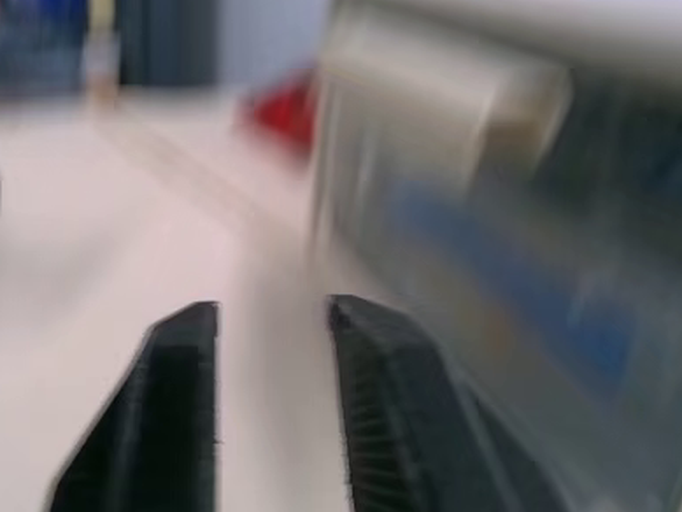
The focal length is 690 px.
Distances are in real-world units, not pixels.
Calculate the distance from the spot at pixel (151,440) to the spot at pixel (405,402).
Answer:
2.5 centimetres or so.
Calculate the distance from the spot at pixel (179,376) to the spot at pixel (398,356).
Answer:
2.3 centimetres or so.
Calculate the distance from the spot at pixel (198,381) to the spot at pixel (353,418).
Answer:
1.8 centimetres or so.
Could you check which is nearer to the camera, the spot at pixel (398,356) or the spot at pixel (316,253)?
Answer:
The spot at pixel (398,356), it seems.
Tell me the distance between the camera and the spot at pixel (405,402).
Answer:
Around 6.8 centimetres.
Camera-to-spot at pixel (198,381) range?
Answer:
The spot at pixel (198,381) sits about 7.4 centimetres away.
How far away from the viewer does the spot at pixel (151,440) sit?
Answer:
That's 6.5 centimetres.
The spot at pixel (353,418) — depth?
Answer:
7.7 centimetres or so.
